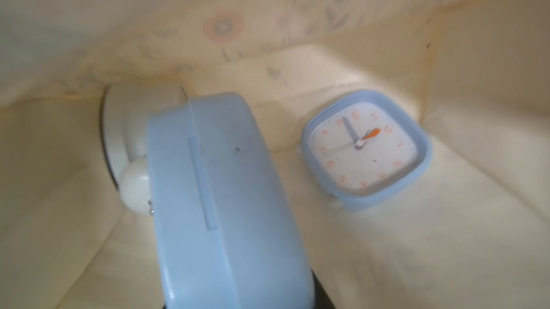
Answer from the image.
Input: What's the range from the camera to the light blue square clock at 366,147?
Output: 20.3 cm
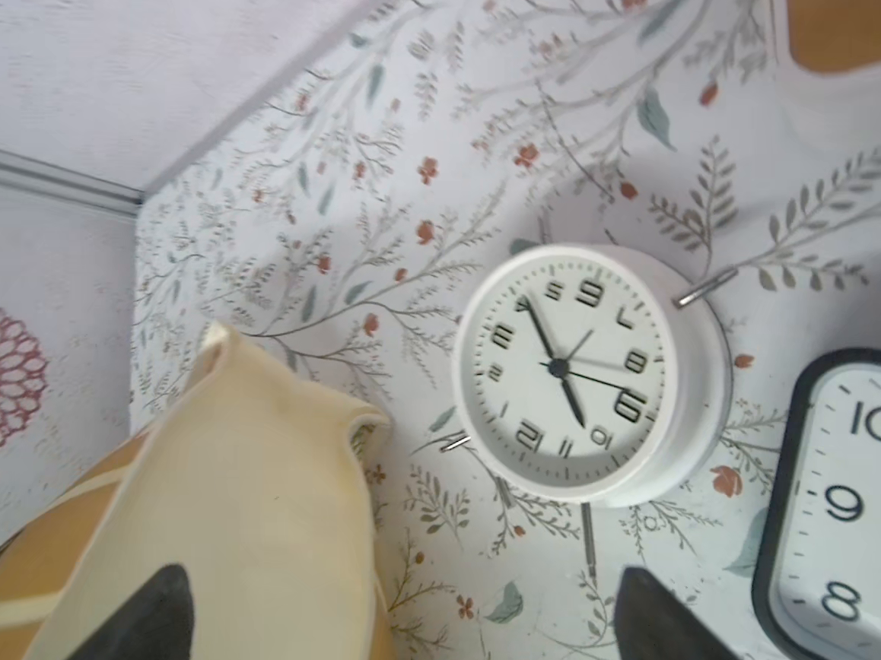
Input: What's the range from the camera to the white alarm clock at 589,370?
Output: 21.5 cm
